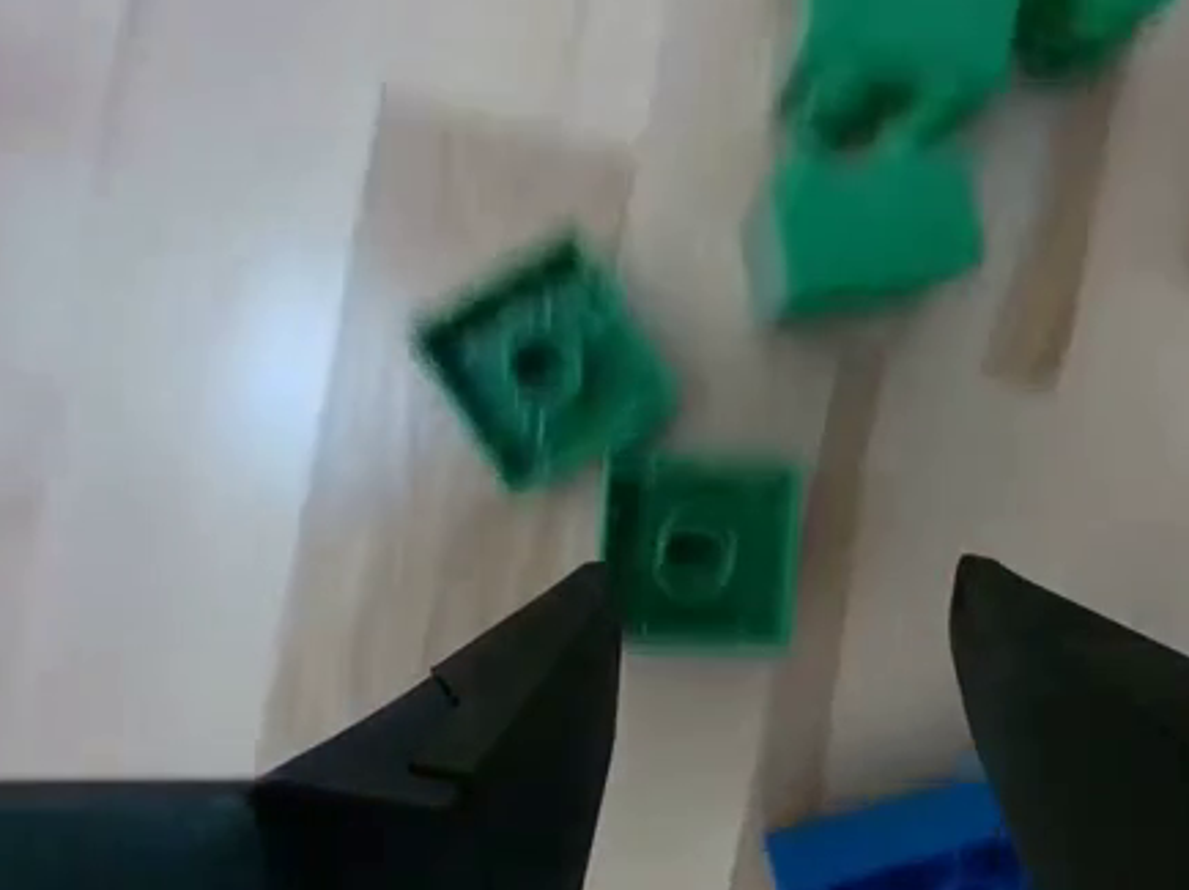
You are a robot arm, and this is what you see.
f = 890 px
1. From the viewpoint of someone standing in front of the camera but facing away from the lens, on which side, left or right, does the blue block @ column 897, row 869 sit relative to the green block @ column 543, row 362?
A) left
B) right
B
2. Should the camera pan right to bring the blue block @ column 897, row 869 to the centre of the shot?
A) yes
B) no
A
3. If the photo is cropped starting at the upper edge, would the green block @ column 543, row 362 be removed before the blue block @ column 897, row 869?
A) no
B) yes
B
